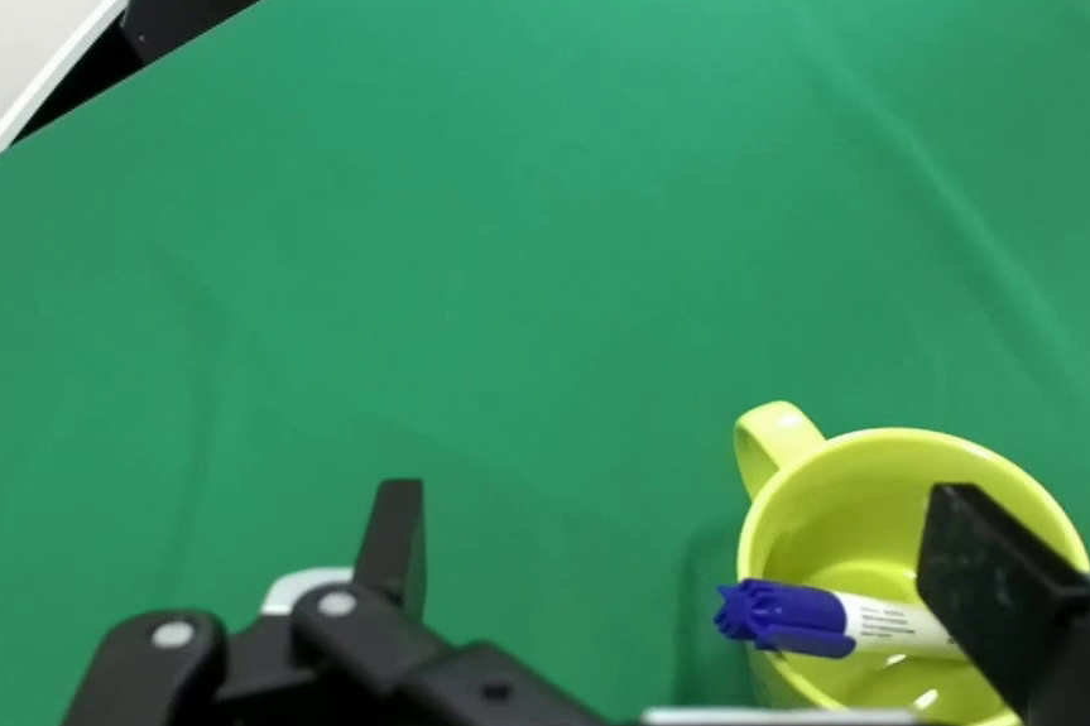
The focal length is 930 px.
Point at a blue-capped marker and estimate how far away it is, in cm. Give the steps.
Location: (787, 618)
Edge pixels: (836, 657), (845, 594)
Apparent size = √((845 − 836)² + (657 − 594)²) = 64 px
True size ≈ 1.7 cm
Distance from the camera = focal length × true size ÷ apparent size = 930 × 1.7 ÷ 64 = 24.7 cm
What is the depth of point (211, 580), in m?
0.404
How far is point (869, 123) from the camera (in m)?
0.446
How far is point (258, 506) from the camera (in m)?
0.418
